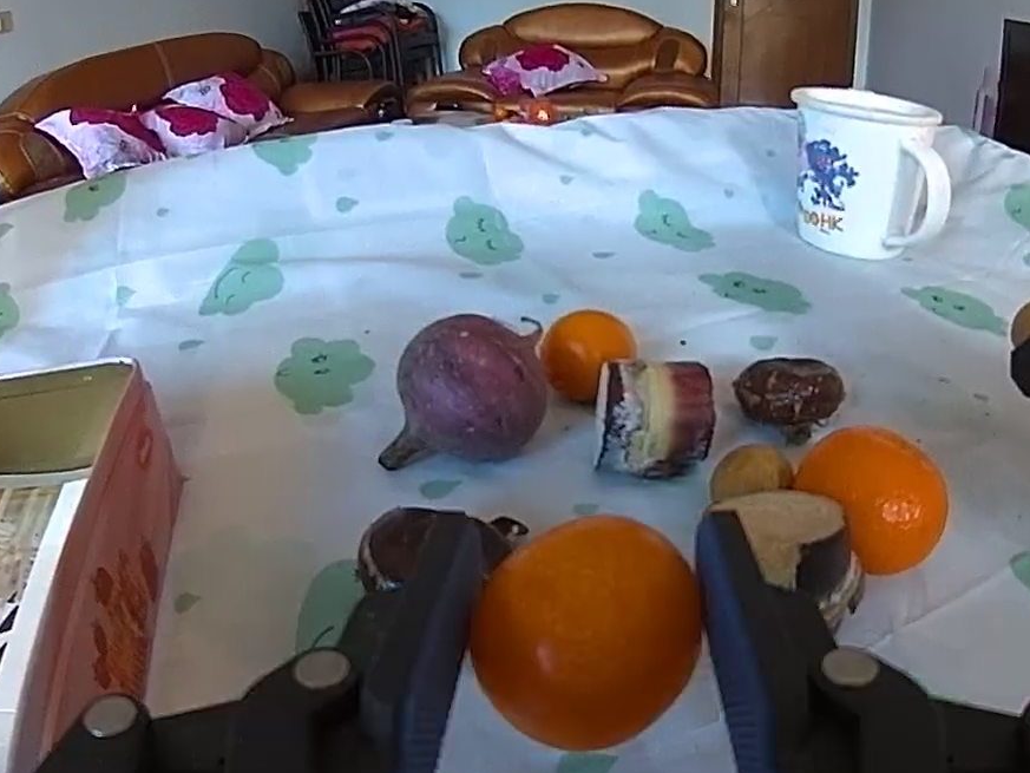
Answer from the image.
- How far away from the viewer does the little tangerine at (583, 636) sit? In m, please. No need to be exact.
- 0.10 metres from the camera.
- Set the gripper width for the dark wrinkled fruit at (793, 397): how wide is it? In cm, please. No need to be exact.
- 3 centimetres
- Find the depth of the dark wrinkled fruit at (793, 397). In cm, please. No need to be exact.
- I'd estimate 25 centimetres.
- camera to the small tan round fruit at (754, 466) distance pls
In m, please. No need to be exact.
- Maybe 0.21 metres.
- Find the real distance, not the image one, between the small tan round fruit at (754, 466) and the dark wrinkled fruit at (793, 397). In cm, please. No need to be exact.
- I get 5 centimetres.
